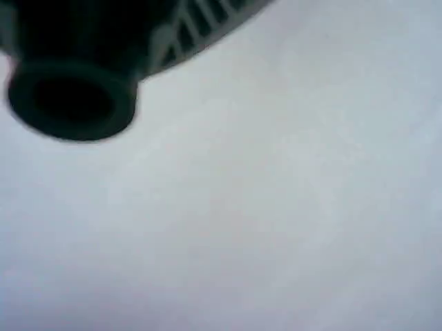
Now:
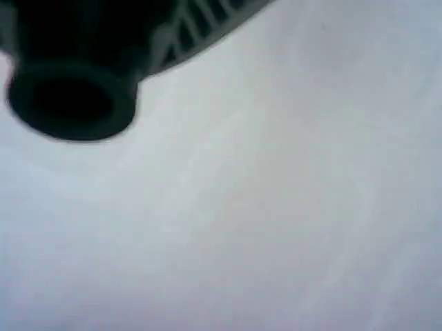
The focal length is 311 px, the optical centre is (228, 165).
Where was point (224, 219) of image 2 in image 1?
[251, 250]
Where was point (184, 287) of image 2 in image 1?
[205, 315]
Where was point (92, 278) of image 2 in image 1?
[113, 302]
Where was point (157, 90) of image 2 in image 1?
[196, 120]
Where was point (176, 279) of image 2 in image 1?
[197, 307]
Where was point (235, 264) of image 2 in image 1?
[258, 296]
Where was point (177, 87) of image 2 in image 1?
[217, 118]
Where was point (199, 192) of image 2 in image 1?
[228, 222]
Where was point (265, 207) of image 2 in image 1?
[293, 241]
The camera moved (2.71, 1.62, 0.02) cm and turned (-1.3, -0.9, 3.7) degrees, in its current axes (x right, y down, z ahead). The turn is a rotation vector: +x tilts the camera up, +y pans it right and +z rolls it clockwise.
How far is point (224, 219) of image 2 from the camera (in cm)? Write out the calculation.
In image 1: (251, 250)
Lens distortion: small
With the camera's turn undone = (251, 250) rotated by (1.3, 0.9, -3.7) degrees = (261, 241)
Shift in x = 261 - 224 = 37 px
Pixels from centre = 261 - 228 = 33 px
Depth = (focal length · move right - pixels from centre · move ahead) / shift = (311 · 2.71 - 33 · 0.02) / 37 = (842.81 - 0.66) / 37 = 842.15 / 37 = 22.8 cm
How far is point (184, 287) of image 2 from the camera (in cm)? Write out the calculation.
In image 1: (205, 315)
Lens distortion: small
With the camera's turn undone = (205, 315) rotated by (1.3, 0.9, -3.7) degrees = (220, 307)
Shift in x = 220 - 184 = 36 px
Pixels from centre = 220 - 228 = -8 px
Depth = (focal length · move right - pixels from centre · move ahead) / shift = (311 · 2.71 - (-8) · 0.02) / 36 = (842.81 - (-0.16)) / 36 = 842.97 / 36 = 23.4 cm
